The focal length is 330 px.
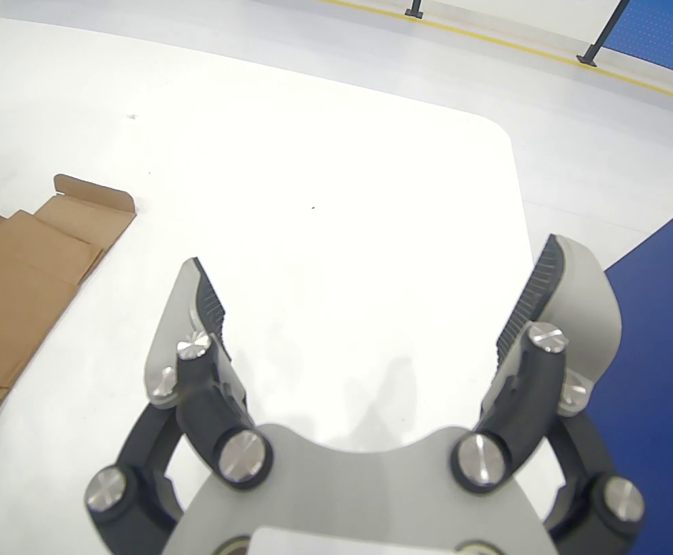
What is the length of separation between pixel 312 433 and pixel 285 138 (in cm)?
31.9

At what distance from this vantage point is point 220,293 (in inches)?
10.86

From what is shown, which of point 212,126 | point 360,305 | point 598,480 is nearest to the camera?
point 598,480

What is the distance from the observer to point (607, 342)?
78mm

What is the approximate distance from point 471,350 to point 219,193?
0.921 feet

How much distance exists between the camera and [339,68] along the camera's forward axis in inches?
72.97

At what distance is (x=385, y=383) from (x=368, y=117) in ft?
1.14

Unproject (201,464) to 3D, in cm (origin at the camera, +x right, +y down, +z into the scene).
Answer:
(-8.3, 11.7, 21.7)

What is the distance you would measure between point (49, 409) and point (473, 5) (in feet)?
10.79

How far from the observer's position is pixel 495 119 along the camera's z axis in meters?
1.73

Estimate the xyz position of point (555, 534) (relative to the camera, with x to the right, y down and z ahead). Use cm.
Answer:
(4.4, 5.3, 6.5)

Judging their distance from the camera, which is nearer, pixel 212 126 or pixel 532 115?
pixel 212 126

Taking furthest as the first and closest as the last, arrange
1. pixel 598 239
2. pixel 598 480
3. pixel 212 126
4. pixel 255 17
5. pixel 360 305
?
pixel 255 17 → pixel 598 239 → pixel 212 126 → pixel 360 305 → pixel 598 480

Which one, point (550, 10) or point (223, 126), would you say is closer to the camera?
point (223, 126)

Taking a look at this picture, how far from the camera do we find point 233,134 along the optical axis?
379mm

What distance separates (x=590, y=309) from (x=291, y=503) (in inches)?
3.21

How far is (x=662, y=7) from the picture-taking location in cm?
178.0

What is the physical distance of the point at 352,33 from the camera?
2.13 metres

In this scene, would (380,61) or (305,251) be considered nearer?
(305,251)

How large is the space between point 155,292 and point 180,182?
128mm

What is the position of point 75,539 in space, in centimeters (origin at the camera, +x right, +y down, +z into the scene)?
(-14.8, 15.0, 19.1)

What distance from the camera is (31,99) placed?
0.38m

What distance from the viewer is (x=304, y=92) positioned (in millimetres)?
438
